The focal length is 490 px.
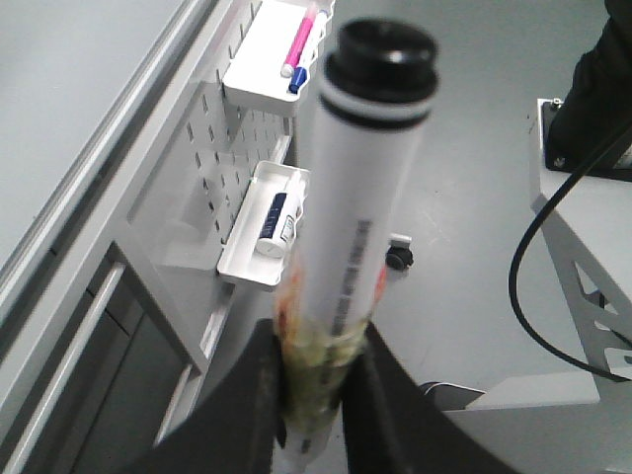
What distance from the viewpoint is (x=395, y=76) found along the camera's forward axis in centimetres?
5.8

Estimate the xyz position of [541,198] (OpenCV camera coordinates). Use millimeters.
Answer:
(183, -15, 399)

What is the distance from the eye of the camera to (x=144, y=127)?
0.374m

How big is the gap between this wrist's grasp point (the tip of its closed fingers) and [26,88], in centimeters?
21.1

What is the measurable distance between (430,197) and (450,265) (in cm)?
20.0

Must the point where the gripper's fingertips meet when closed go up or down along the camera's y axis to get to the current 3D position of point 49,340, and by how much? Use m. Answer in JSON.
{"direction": "down", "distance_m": 0.042}

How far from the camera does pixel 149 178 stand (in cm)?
39.9

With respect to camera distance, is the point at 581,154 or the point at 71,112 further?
the point at 581,154

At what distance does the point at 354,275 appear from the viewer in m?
0.078

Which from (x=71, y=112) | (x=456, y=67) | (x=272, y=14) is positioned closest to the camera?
(x=71, y=112)

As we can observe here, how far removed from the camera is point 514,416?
0.630m

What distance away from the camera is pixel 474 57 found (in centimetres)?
159.7

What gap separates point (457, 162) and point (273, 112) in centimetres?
93.7

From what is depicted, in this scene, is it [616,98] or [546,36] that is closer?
[616,98]

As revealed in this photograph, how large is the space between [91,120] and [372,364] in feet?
0.876

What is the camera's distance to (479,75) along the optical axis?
155.4 centimetres

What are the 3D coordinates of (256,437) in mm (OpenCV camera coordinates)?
(-8, 31, 69)

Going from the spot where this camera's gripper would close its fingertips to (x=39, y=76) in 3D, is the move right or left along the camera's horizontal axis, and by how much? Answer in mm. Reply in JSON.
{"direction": "left", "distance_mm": 139}

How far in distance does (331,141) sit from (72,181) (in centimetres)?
27.1

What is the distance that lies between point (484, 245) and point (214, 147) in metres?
0.873

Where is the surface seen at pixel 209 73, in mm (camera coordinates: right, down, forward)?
(-104, -141, 478)

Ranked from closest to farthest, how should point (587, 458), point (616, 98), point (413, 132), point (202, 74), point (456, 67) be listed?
point (413, 132), point (616, 98), point (202, 74), point (587, 458), point (456, 67)

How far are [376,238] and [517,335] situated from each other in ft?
3.734

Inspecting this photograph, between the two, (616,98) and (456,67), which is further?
(456,67)

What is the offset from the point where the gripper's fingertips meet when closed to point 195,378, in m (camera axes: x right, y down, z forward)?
(-0.160, 0.179, 0.528)

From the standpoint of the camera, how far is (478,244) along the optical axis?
121.7cm

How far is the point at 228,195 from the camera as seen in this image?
64.0cm
